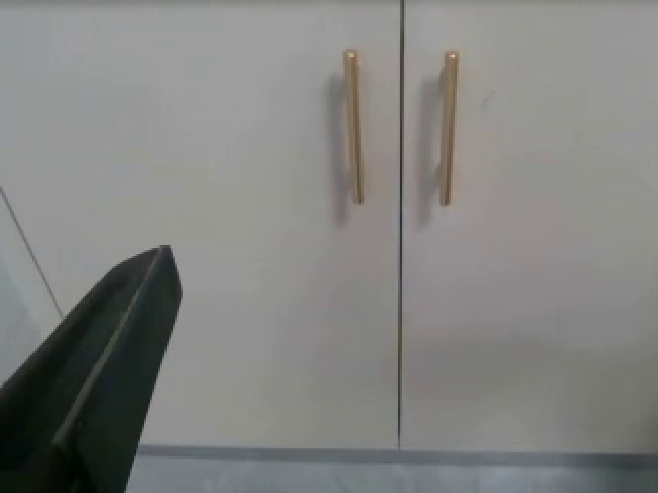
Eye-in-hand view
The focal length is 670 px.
Does the spot at pixel [238, 272] or the spot at pixel [228, 487] sit farther from the camera? Reply in plain English.
Answer: I think the spot at pixel [228, 487].
How much distance lies between the spot at pixel [228, 487] and the spot at pixel [439, 116], point to point? Reply in plain English.
Answer: approx 0.69 m
What is the Euclidean distance between the spot at pixel [656, 205] and the spot at pixel [279, 491]? Reply in plain English.
Answer: It's about 0.69 m.
depth of the spot at pixel [279, 491]
Reply in plain English.
Answer: About 0.99 m from the camera.
distance camera the spot at pixel [31, 61]
Reply in plain English.
Answer: 0.59 m, roughly.
If I'm looking through this camera, how far away is the spot at pixel [496, 51]? Reply in plain English.
Answer: Estimated at 0.54 m.
